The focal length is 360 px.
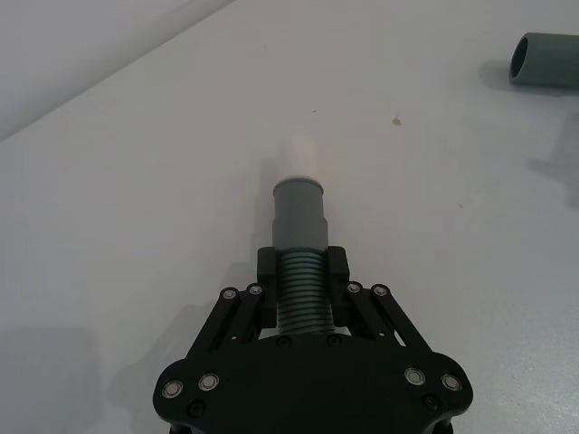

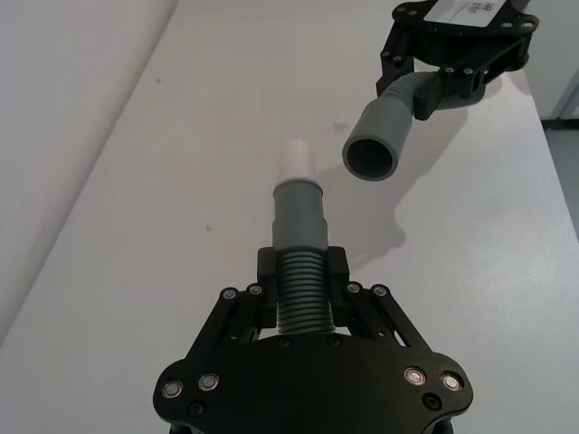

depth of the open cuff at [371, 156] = 19.8 centimeters
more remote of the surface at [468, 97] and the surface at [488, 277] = the surface at [488, 277]
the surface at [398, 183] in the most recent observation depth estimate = 31.0 centimeters
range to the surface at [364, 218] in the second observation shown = 29.8 centimeters
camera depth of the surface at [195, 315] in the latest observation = 27.5 centimeters
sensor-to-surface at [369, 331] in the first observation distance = 12.1 centimeters
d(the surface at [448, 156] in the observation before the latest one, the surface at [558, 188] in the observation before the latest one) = 6.0 centimeters
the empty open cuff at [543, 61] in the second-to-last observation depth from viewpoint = 20.9 centimeters
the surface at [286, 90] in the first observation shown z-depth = 24.6 centimeters
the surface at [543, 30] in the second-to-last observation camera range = 25.8 centimeters
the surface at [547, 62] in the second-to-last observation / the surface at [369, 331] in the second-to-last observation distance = 20.1 centimeters
